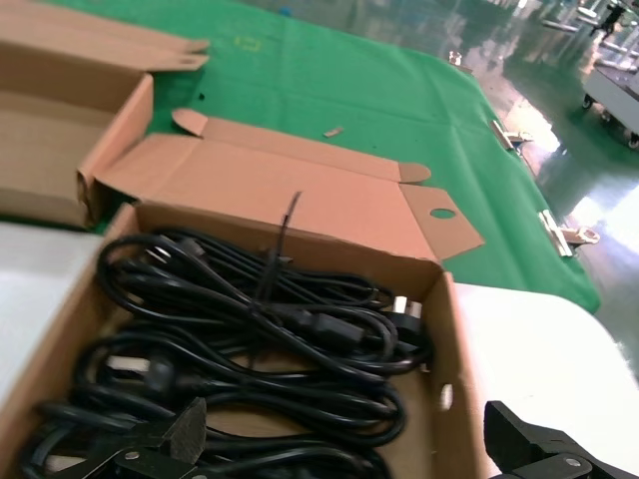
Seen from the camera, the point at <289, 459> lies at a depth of 21.7 cm.
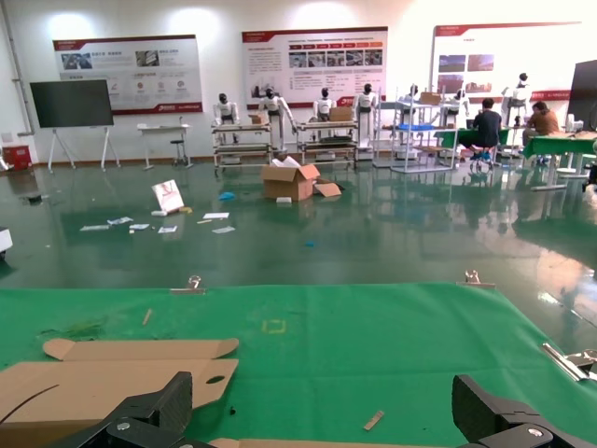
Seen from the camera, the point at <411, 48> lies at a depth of 621.5 cm.
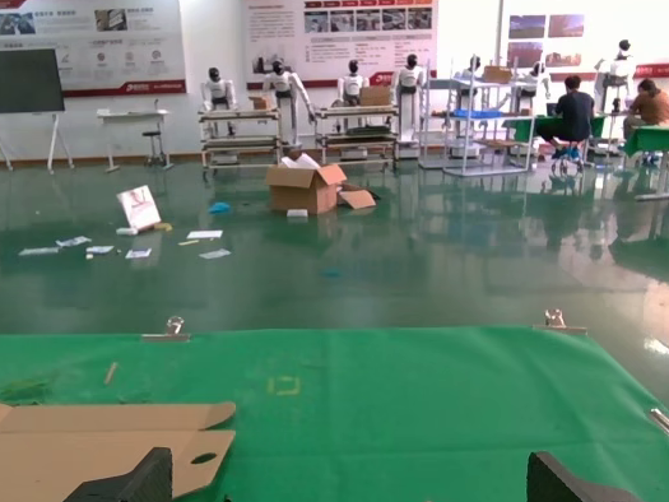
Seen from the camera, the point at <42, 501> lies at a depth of 38.8 cm.
